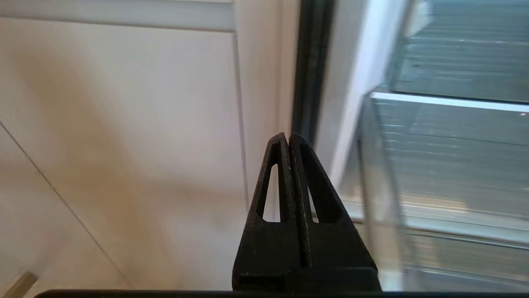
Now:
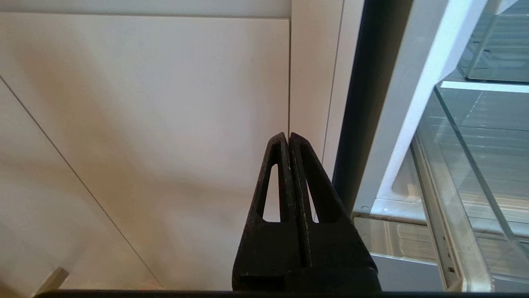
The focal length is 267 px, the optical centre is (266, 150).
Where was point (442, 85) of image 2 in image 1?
[373, 96]
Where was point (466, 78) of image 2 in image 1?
[392, 90]
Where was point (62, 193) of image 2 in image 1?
[28, 197]
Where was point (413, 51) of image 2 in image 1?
[339, 65]
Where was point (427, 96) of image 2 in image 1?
[358, 105]
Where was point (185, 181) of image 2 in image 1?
[149, 184]
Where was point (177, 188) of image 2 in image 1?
[142, 191]
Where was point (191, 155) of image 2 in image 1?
[153, 159]
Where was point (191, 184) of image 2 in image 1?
[154, 187]
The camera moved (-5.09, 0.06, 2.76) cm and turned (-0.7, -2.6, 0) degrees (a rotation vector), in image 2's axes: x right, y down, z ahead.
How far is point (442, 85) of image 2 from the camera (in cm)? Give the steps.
Match in image 1: (373, 96)
Lens distortion: small
Corrected for the turn = (373, 96) rotated by (0.7, 2.6, 0) degrees = (388, 92)
Shift in x = 388 − 442 = -54 px
Pixels from centre = 388 − 266 = 122 px
Depth = (focal length × move right − pixels from centre × move ahead) ÷ shift = (267 × (-5.09) − 122 × 2.76) ÷ (-54) = (-1359.03 − 336.72) ÷ (-54) = -1695.75 ÷ (-54) = 31.4 cm
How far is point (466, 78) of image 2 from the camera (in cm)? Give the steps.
Match in image 1: (392, 90)
Lens distortion: small
Corrected for the turn = (392, 90) rotated by (0.7, 2.6, 0) degrees = (408, 85)
Shift in x = 408 − 466 = -58 px
Pixels from centre = 408 − 266 = 142 px
Depth = (focal length × move right − pixels from centre × move ahead) ÷ shift = (267 × (-5.09) − 142 × 2.76) ÷ (-58) = (-1359.03 − 391.92) ÷ (-58) = -1750.95 ÷ (-58) = 30.2 cm
